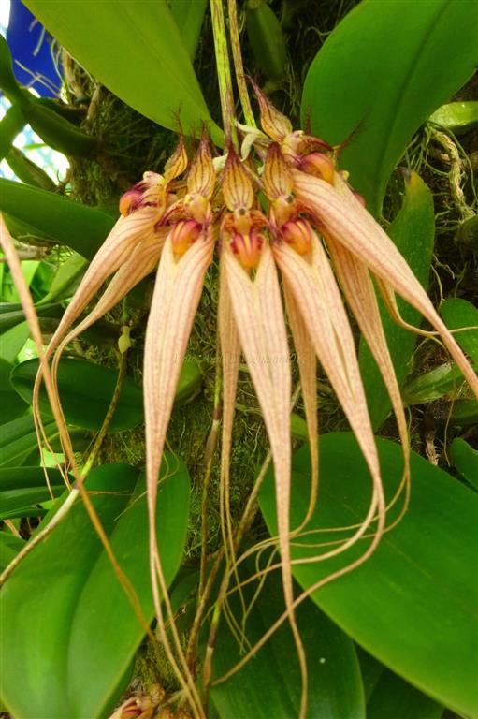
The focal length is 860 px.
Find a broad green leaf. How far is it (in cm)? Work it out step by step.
Pixel: (419, 260)
Endpoints: (374, 427), (423, 182)
Span in pixels = sqrt((423 - 374)^2 + (427 - 182)^2) = 250 px
True span ≈ 8.1 cm
Depth = focal length * true span / span in pixels = 860 * 8.1 / 250 = 27.9 cm
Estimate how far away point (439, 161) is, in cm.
34.4
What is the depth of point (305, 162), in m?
0.219
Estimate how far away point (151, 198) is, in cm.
22.3
